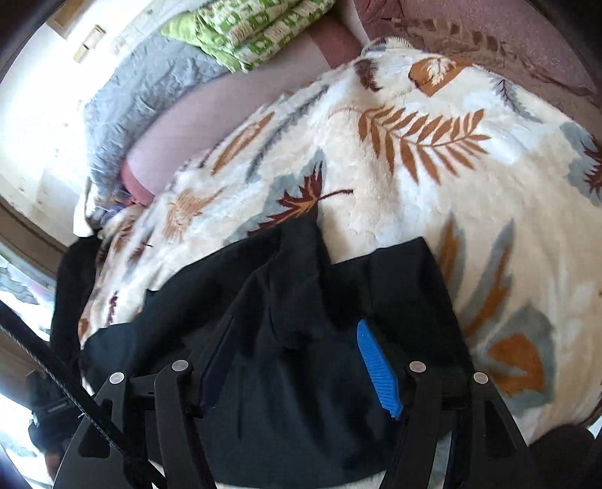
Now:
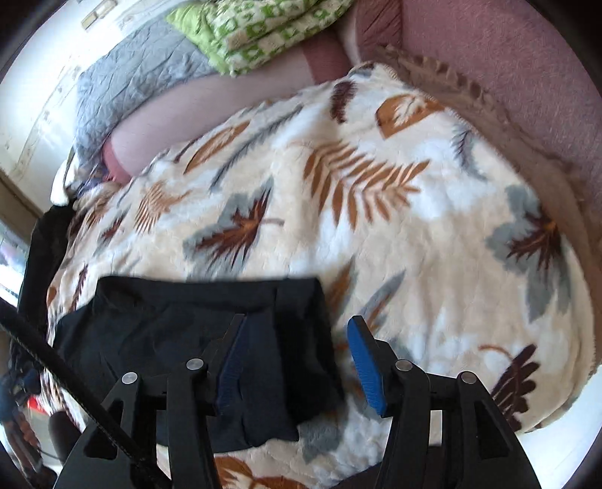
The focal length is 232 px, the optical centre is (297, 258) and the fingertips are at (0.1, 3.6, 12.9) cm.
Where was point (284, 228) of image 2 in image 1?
[354, 195]
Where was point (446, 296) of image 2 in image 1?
[560, 241]
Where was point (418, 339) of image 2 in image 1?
[550, 298]
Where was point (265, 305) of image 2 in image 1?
[359, 288]
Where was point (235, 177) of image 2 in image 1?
[274, 160]
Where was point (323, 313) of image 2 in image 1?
[440, 285]
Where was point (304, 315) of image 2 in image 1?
[419, 290]
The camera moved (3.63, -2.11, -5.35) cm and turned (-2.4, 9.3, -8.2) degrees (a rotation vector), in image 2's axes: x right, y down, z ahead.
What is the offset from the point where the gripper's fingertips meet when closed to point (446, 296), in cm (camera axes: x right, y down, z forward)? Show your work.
Match in image 1: (560, 241)
Lens distortion: too large to triangulate
Estimated depth ≈ 14.9 cm
Right of the camera ≈ 11.4 cm
Down from the camera ≈ 2.9 cm
From the fingertips = (right, down, depth) - fingertips = (11.4, 2.9, 14.9) - (0.1, 3.6, 12.9) = (11.3, -0.7, 2.0) cm
Would the fingertips close on that exact spot? no
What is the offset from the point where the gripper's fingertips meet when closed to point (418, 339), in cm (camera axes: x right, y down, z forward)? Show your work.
Match in image 1: (550, 298)
Lens distortion: too large to triangulate
Estimated depth ≈ 14.2 cm
Right of the camera ≈ 8.7 cm
Down from the camera ≈ 5.8 cm
From the fingertips = (right, down, depth) - fingertips = (8.7, 5.8, 14.2) - (0.1, 3.6, 12.9) = (8.6, 2.2, 1.3) cm
Would the fingertips close on that exact spot? no
